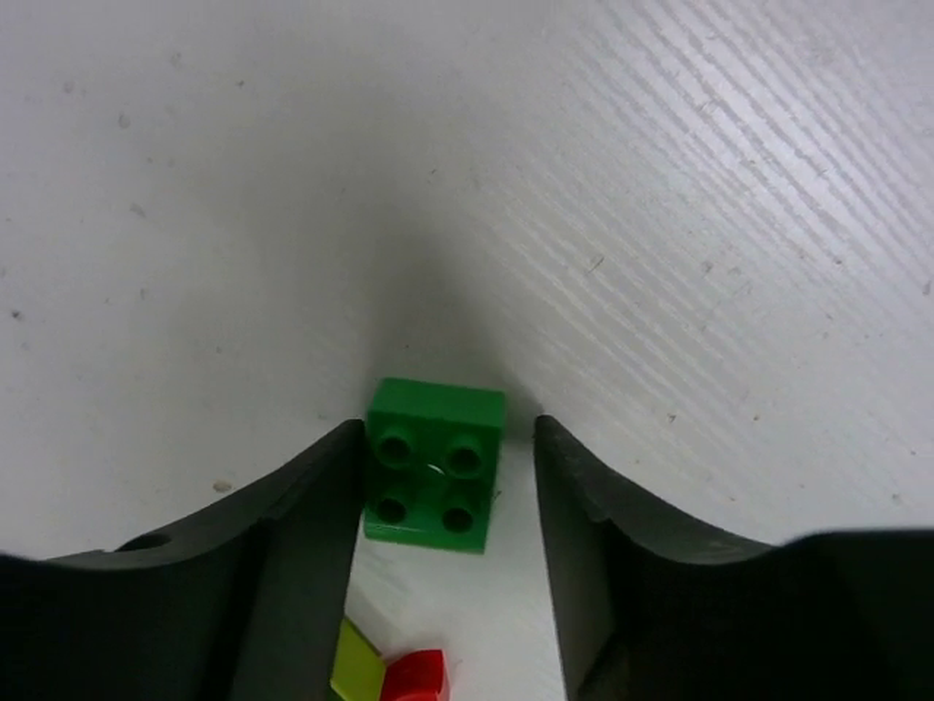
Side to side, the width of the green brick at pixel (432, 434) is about twenty-nine millimetres.
